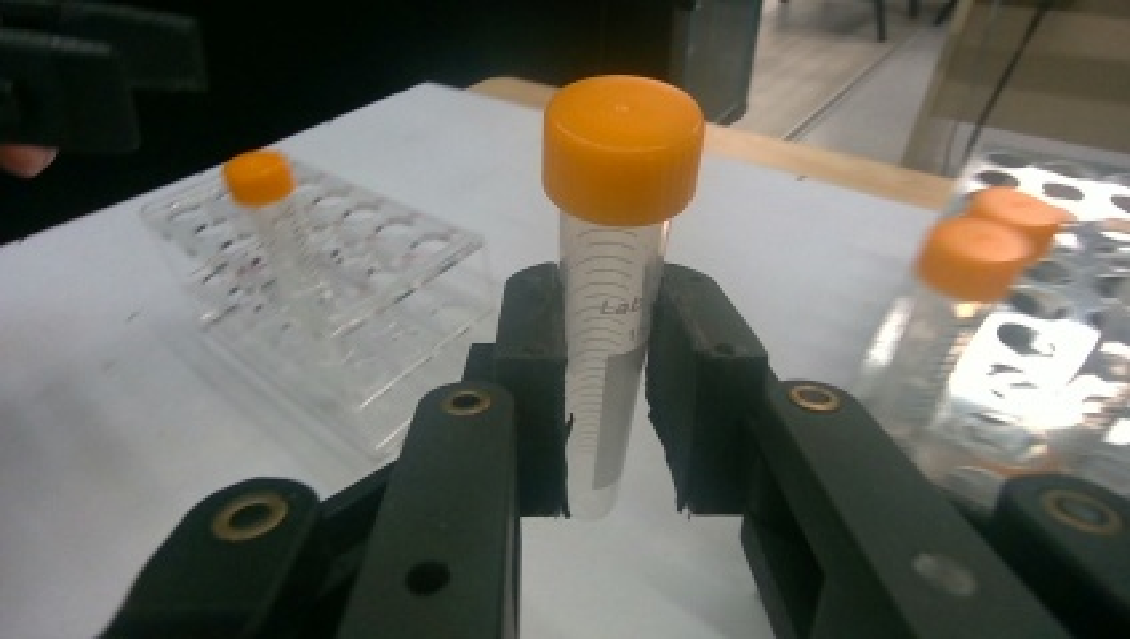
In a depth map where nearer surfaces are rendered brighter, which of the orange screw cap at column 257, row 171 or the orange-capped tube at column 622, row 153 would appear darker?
the orange screw cap
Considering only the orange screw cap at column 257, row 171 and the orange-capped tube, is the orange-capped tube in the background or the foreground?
the foreground
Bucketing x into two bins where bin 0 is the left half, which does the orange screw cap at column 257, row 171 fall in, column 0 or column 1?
column 0
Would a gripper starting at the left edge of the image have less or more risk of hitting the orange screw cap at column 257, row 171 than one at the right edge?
more
